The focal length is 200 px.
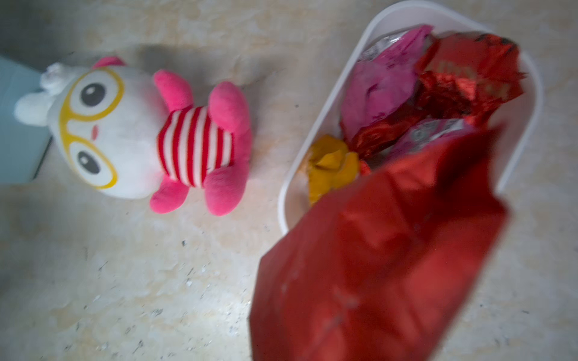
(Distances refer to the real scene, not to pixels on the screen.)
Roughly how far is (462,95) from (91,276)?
1.493 ft

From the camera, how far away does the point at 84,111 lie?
174 mm

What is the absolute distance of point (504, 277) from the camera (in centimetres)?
22.9

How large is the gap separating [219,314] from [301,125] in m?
0.24

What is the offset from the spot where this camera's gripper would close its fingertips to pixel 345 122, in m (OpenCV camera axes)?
(0.051, -0.101, 0.104)

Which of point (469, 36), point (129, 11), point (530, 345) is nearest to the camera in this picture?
point (469, 36)

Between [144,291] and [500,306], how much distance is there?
1.393ft

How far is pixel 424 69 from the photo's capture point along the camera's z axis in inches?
7.24

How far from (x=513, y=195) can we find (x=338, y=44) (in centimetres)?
26.2

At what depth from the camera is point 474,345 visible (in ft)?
0.75

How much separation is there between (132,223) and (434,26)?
1.292 feet

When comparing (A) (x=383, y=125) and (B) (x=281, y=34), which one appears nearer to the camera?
(A) (x=383, y=125)

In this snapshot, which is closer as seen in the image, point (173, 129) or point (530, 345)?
point (173, 129)

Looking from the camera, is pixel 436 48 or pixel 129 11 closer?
pixel 436 48

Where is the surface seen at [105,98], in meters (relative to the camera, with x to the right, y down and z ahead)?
(-0.162, -0.064, 0.174)

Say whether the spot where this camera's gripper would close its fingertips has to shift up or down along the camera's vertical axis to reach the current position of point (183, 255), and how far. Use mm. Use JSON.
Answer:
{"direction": "down", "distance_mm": 40}

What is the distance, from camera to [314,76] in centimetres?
25.1

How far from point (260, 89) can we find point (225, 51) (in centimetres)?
6.6

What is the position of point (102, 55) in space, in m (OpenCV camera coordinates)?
(-0.255, -0.152, 0.269)

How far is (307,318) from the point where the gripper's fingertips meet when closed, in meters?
0.04

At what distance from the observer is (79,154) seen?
7.06 inches

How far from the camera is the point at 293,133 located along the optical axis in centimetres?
25.0

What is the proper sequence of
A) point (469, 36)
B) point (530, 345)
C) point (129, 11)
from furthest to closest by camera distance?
point (129, 11)
point (530, 345)
point (469, 36)

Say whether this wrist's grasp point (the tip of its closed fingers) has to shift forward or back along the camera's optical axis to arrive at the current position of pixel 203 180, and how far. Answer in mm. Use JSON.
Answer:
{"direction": "forward", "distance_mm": 102}

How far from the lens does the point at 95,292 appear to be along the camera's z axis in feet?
0.85

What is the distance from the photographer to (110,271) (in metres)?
0.26

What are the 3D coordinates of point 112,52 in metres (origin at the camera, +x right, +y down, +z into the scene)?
(-0.241, -0.155, 0.268)
